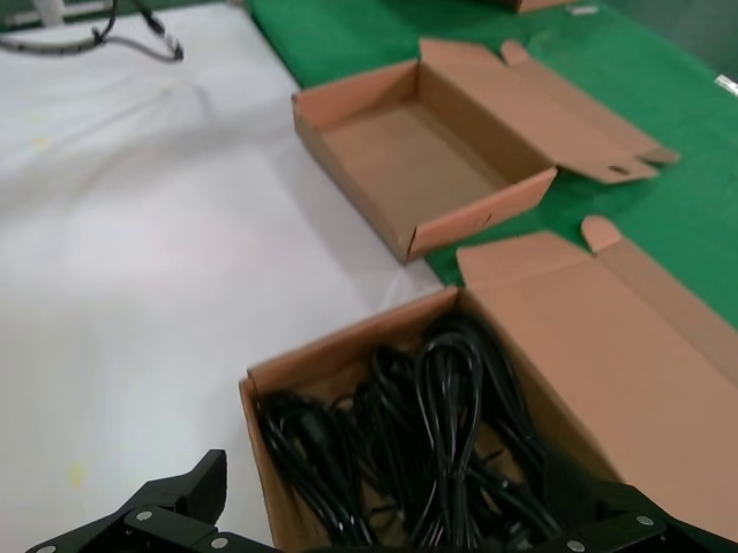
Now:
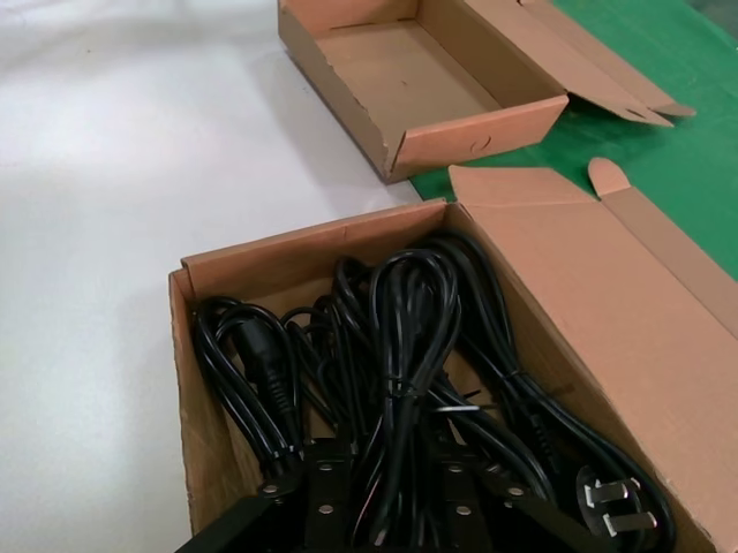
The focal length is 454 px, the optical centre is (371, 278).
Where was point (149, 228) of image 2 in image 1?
[210, 331]
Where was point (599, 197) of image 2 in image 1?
[593, 253]
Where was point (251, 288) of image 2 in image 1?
[303, 380]
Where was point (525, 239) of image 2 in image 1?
[528, 311]
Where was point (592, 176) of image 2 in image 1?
[585, 234]
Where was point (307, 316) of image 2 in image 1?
[350, 400]
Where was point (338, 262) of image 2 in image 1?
[372, 352]
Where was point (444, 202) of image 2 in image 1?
[456, 288]
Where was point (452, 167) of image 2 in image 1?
[460, 251]
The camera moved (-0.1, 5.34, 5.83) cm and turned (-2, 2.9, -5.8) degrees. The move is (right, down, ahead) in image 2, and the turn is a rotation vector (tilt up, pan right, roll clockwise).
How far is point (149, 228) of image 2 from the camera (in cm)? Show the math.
Same point in image 1: (210, 331)
Lens distortion: small
Corrected for the turn = (210, 331) rotated by (2, -2.9, 5.8) degrees = (180, 298)
Disparity in y = 298 − 228 = 70 px
Pixels from centre = 298 − 278 = 20 px
Depth = (focal length × move down − pixels from centre × move ahead) ÷ disparity = (454 × 5.34 − 20 × 5.83) ÷ 70 = (2424.36 − 116.6) ÷ 70 = 2307.76 ÷ 70 = 33.0 cm
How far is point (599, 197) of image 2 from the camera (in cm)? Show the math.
Same point in image 1: (593, 253)
Lens distortion: small
Corrected for the turn = (593, 253) rotated by (2, -2.9, 5.8) degrees = (568, 259)
Disparity in y = 259 − 197 = 62 px
Pixels from centre = 259 − 278 = -19 px
Depth = (focal length × move down − pixels from centre × move ahead) ÷ disparity = (454 × 5.34 − (-19) × 5.83) ÷ 62 = (2424.36 − (-110.77)) ÷ 62 = 2535.13 ÷ 62 = 40.9 cm
